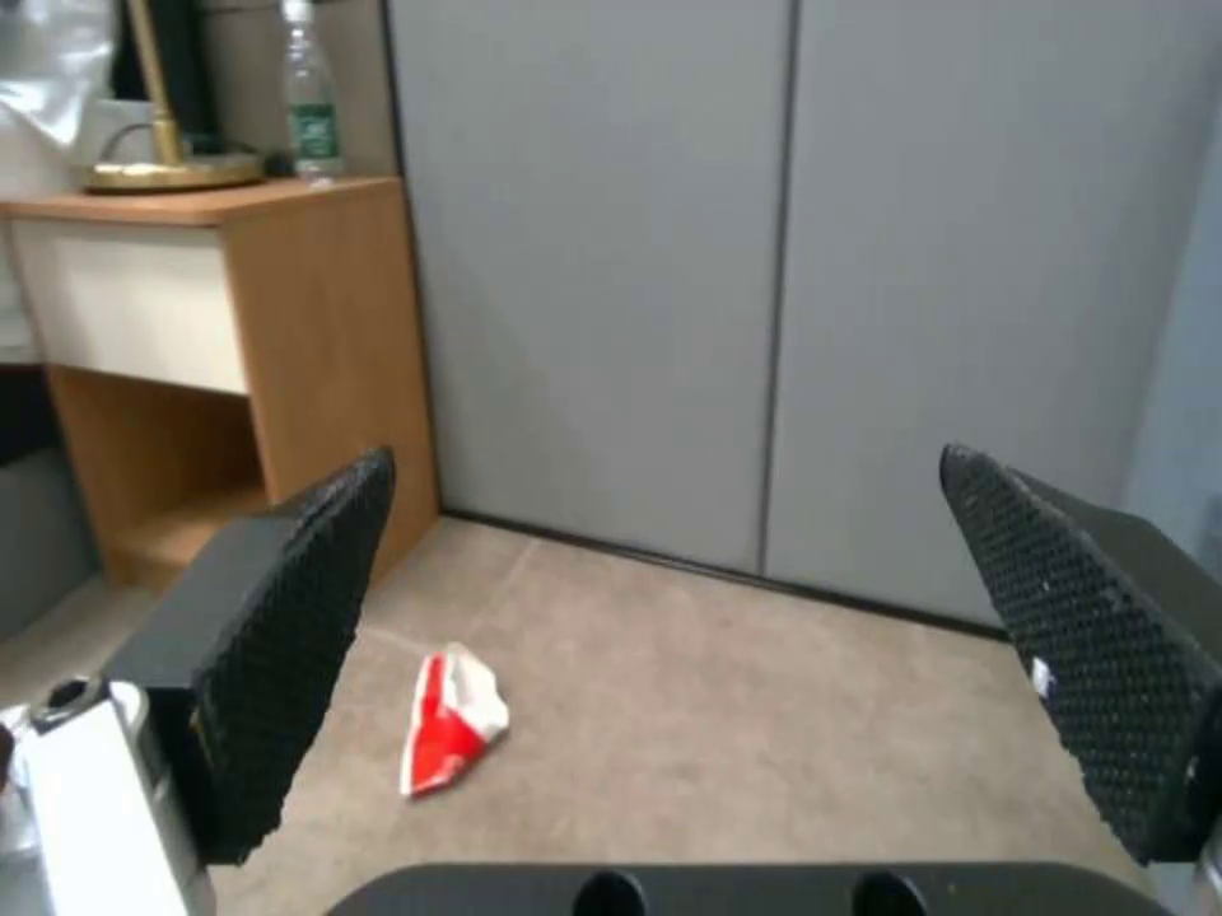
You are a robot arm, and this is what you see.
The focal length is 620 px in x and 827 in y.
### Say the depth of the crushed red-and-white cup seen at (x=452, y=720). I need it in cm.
70.1

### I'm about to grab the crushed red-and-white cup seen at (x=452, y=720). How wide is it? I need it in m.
0.112

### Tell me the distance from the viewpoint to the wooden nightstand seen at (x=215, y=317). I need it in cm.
72.1

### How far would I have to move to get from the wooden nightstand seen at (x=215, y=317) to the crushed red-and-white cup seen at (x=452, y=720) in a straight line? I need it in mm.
449

